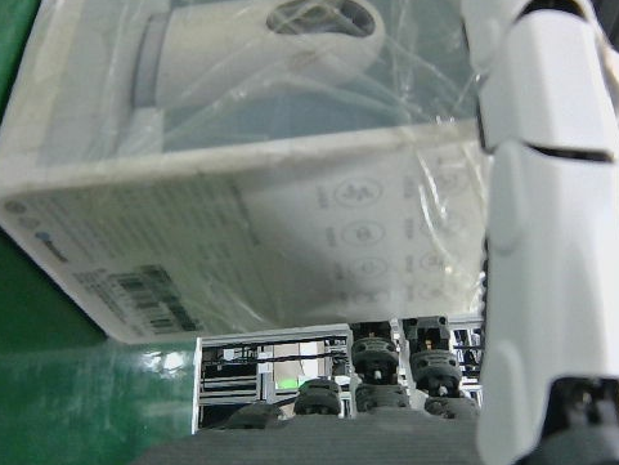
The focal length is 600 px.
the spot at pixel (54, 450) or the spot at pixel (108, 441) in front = spot at pixel (54, 450)
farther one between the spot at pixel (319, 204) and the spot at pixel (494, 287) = spot at pixel (319, 204)
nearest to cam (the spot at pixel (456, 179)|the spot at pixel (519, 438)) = spot at pixel (519, 438)
